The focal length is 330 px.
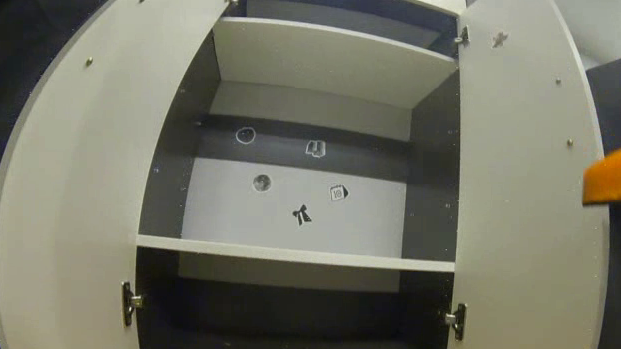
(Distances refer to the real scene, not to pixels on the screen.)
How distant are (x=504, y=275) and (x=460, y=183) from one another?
0.621 ft

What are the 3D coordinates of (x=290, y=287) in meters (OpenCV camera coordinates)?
(-0.046, 0.248, 0.596)

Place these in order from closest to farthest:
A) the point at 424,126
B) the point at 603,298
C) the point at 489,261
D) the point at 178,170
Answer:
the point at 603,298
the point at 489,261
the point at 178,170
the point at 424,126

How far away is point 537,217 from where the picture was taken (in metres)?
0.270

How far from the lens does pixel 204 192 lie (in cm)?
65.7

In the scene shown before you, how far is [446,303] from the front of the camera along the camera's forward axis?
402mm

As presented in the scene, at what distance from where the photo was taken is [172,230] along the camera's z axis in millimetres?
566

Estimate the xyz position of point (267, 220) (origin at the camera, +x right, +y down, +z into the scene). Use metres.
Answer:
(-0.090, 0.104, 0.652)

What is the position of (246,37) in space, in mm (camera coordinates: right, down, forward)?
(-140, -310, 575)

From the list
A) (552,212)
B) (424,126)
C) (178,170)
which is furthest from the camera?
(424,126)

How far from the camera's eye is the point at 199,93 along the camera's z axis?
592mm

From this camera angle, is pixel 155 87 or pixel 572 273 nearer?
pixel 572 273

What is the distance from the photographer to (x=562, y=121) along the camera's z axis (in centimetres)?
26.2

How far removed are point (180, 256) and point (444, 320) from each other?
51.2 cm

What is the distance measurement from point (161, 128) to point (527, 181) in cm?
46.9

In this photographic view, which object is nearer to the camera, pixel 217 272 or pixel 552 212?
pixel 552 212

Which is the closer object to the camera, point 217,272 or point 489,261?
point 489,261

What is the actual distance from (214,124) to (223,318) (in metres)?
0.463

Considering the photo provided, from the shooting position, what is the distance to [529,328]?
22.9cm

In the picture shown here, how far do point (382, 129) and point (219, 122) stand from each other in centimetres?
37.0

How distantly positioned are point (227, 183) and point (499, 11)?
2.088ft

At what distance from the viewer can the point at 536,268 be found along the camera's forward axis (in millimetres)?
250

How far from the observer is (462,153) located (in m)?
0.463
